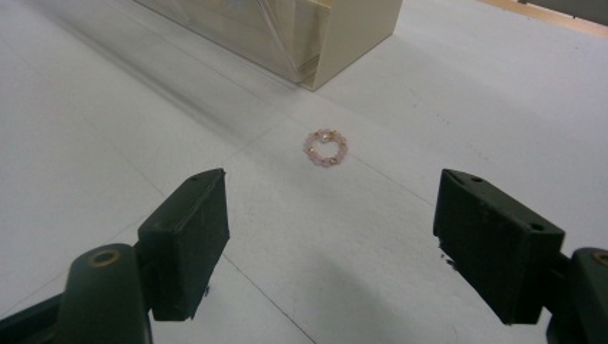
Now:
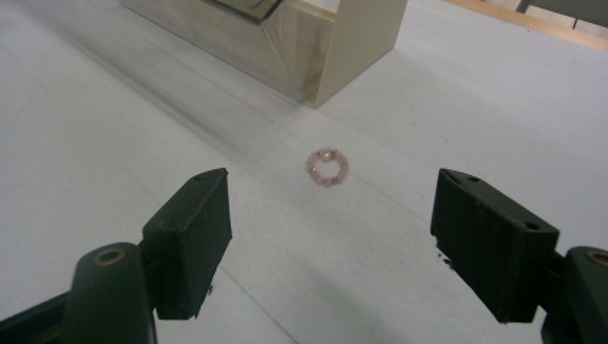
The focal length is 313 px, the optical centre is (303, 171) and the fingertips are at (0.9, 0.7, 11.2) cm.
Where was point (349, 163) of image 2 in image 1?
[348, 144]
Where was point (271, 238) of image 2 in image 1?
[268, 218]
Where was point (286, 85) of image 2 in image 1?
[283, 68]
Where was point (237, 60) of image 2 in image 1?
[233, 45]
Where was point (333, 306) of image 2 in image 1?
[332, 285]
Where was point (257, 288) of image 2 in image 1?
[253, 268]
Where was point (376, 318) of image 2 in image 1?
[377, 298]
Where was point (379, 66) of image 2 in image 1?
[378, 52]
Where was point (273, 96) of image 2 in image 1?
[270, 80]
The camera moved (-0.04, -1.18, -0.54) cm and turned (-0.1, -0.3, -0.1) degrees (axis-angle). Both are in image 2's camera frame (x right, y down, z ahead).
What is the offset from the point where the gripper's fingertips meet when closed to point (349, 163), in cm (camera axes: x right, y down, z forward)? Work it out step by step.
Match in image 1: (348, 144)
Lens distortion: small
Without the rotation = (348, 144) rotated by (0.1, 0.3, 0.1) degrees = (350, 144)
Disparity in y = 144 - 163 = -19 px
Pixels from centre = 144 - 171 = -27 px
Depth = (focal length × move down - pixels from centre × move ahead) / disparity = (313 × (-1.18) - (-27) × (-0.54)) / (-19) = (-369.34 - 14.58) / (-19) = -383.92 / (-19) = 20.2 cm
Right of the camera = (x - centre x) × depth / focal length = (349 - 303) × 20.2 / 313 = 3.0 cm
Down from the camera = (y - centre y) × depth / focal length = (163 - 171) × 20.2 / 313 = -0.5 cm
Offset = (right, down, depth) - fingertips = (3.0, -0.5, 20.2) - (0.9, 0.7, 11.2) = (2.1, -1.2, 9.0) cm
Is that point where the fingertips would close? no
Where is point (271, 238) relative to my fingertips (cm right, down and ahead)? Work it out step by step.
Match in image 1: (268, 218)
Lens distortion: small
Without the rotation = (268, 218) rotated by (0.1, 0.3, 0.1) degrees = (270, 217)
Disparity in y = 217 - 238 = -21 px
Pixels from centre = 217 - 171 = 46 px
Depth = (focal length × move down - pixels from centre × move ahead) / disparity = (313 × (-1.18) - 46 × (-0.54)) / (-21) = (-369.34 - (-24.84)) / (-21) = -344.5 / (-21) = 16.4 cm
Right of the camera = (x - centre x) × depth / focal length = (271 - 303) × 16.4 / 313 = -1.7 cm
Down from the camera = (y - centre y) × depth / focal length = (238 - 171) × 16.4 / 313 = 3.5 cm
Offset = (right, down, depth) - fingertips = (-1.7, 3.5, 16.4) - (0.9, 0.7, 11.2) = (-2.6, 2.8, 5.2) cm
Is that point where the fingertips would close? no
